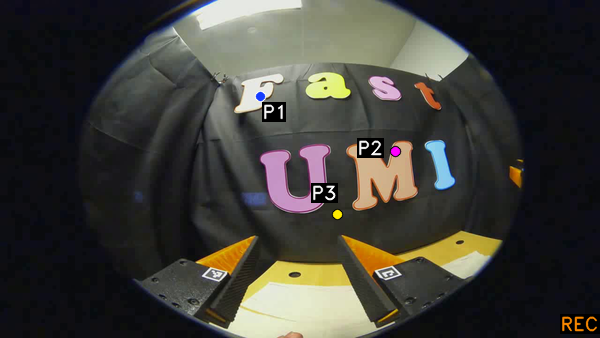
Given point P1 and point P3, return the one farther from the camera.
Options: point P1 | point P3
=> point P1
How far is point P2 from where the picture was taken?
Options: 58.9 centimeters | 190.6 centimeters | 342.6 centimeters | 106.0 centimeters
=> 58.9 centimeters
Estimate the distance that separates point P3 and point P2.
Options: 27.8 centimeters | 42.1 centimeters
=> 42.1 centimeters
